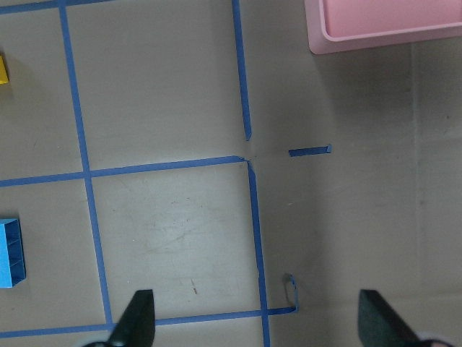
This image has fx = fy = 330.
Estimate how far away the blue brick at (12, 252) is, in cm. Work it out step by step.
Real size ≈ 10.0 cm
Opposite edges: (12, 217), (12, 287)
Size in the image = 287 − 217 = 70 px
Depth = focal length × real size / size in the image = 330 × 10.0 / 70 = 47.1 cm
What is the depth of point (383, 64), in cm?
46.9
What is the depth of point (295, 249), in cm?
50.2
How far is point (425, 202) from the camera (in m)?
0.492
